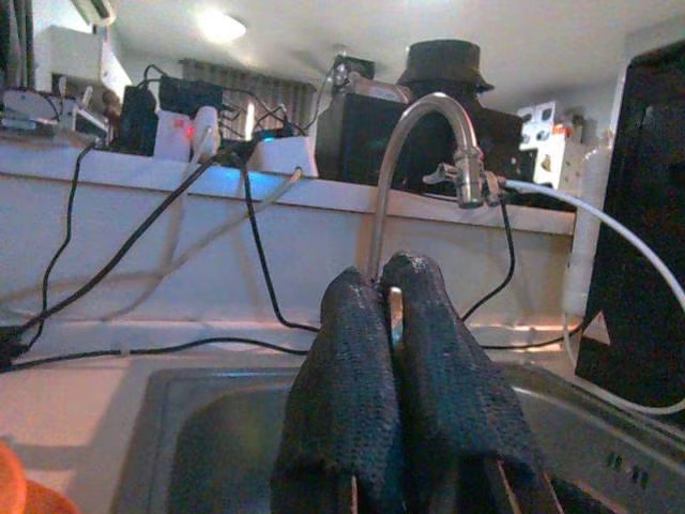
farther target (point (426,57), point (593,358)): Point (426,57)
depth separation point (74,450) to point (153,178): 145 mm
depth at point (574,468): 515 mm
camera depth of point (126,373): 477 mm
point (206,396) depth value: 456 mm
